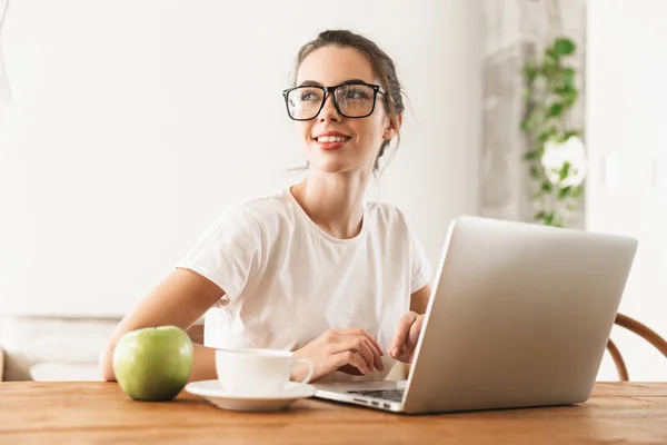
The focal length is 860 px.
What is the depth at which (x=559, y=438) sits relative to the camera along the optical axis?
94 centimetres

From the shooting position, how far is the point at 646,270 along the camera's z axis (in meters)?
3.29

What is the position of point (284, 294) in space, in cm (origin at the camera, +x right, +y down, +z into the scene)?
(-9, 14, 163)

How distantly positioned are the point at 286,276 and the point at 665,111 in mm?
2121

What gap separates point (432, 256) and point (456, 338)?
276 cm

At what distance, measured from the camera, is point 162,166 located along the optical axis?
3395 millimetres

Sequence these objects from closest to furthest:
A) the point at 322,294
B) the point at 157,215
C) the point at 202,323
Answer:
the point at 322,294, the point at 202,323, the point at 157,215

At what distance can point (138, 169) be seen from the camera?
3365 mm

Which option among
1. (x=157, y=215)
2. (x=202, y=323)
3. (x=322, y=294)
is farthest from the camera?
(x=157, y=215)

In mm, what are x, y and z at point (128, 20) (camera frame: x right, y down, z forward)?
(-800, -787, 3369)

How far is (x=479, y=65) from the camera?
12.6ft

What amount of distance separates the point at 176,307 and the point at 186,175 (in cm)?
208

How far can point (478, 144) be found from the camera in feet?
12.6

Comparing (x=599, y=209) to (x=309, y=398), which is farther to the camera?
(x=599, y=209)

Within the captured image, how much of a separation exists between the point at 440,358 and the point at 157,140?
256cm

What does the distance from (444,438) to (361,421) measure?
0.13 metres

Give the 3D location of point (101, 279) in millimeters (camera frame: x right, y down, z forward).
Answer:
(-886, 219, 3301)

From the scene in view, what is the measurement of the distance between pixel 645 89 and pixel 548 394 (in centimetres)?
243

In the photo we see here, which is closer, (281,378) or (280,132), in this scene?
(281,378)

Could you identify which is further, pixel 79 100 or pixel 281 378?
pixel 79 100

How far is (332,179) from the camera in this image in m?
1.69

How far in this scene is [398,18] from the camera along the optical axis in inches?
147

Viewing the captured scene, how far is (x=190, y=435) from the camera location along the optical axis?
2.84ft
